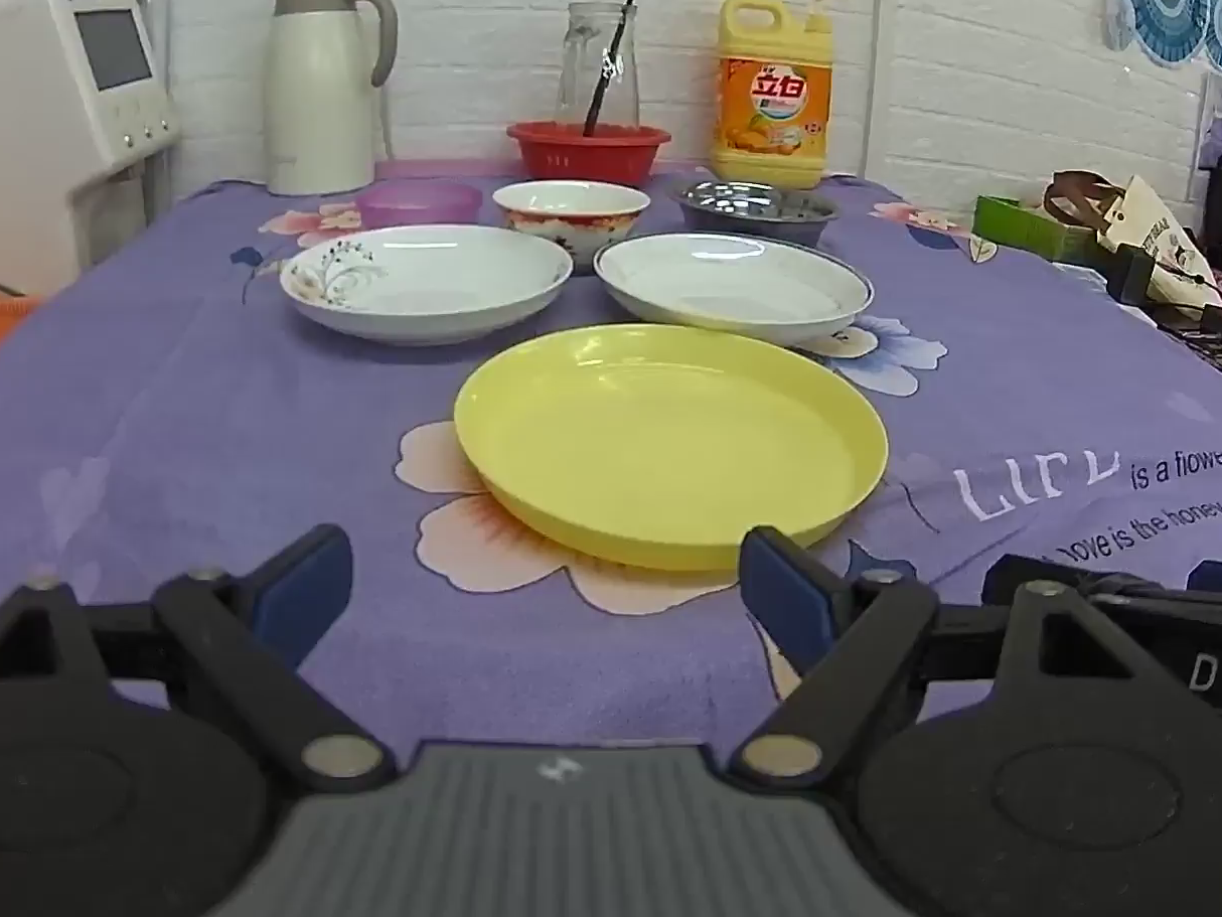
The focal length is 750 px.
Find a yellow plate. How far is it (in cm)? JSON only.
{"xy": [669, 442], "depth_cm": 31.9}
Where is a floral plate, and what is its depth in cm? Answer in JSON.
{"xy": [428, 281], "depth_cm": 49.1}
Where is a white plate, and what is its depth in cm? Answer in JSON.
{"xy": [735, 288], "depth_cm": 49.0}
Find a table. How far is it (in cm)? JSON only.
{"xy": [161, 412], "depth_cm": 32.5}
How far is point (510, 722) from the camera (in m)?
0.18
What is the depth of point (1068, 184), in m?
0.91
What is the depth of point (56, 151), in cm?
62.2
